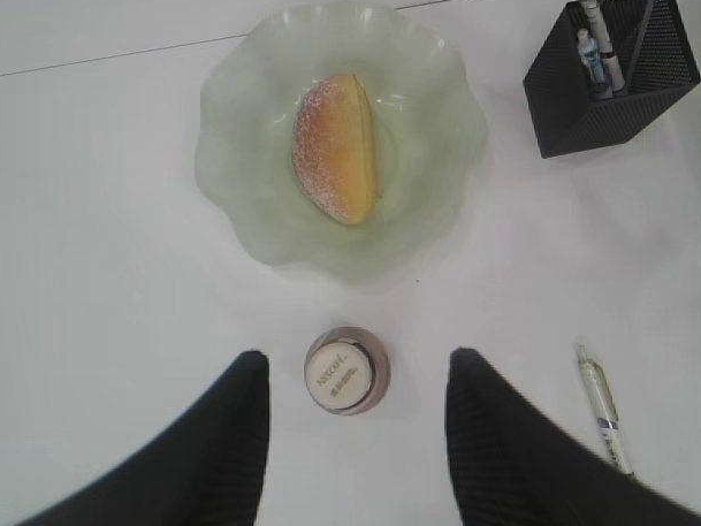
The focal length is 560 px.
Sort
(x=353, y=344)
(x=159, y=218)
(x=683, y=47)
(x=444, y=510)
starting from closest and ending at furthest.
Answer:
(x=353, y=344), (x=683, y=47), (x=444, y=510), (x=159, y=218)

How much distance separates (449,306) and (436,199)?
0.283ft

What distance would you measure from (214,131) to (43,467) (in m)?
0.291

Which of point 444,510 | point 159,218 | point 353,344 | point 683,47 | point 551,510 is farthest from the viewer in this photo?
point 159,218

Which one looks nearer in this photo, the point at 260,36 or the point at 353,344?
the point at 353,344

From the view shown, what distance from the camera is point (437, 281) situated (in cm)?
45.4

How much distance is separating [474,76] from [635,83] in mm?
126

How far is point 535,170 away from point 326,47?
0.653 ft

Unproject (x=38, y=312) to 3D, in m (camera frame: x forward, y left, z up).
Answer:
(0.467, 0.254, -0.040)

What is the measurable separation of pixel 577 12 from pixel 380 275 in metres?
0.233

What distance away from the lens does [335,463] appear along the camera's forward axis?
0.435 meters

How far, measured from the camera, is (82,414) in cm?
45.2

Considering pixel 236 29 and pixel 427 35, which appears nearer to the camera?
pixel 427 35

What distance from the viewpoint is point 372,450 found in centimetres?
43.6

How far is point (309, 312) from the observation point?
0.455 m

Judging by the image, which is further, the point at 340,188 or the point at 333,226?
the point at 333,226

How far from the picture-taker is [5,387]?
1.504ft

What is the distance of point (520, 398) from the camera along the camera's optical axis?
9.8 centimetres

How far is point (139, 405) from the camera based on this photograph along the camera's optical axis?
0.451 meters

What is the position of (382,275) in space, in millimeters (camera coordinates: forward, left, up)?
(456, -26, -10)

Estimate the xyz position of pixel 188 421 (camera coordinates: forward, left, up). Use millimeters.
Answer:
(90, 25, -25)

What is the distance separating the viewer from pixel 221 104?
0.437 metres

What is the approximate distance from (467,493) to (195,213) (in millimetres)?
407
